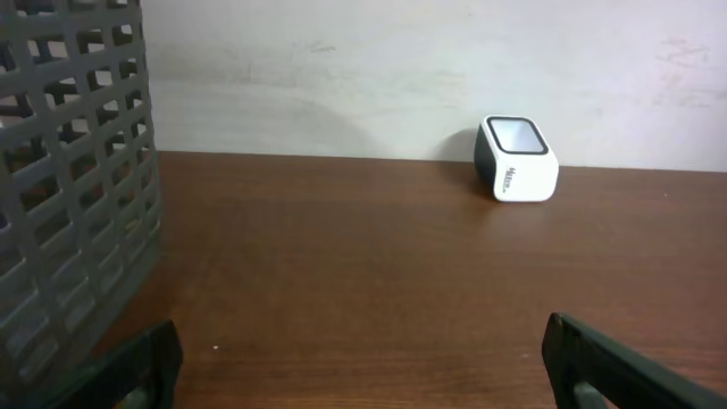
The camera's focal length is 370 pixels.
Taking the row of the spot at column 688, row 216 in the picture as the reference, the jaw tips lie below it.
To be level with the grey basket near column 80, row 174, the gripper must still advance 16 centimeters.
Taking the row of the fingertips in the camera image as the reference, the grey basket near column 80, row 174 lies above it.
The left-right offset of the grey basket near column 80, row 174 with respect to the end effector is 19 centimeters left.
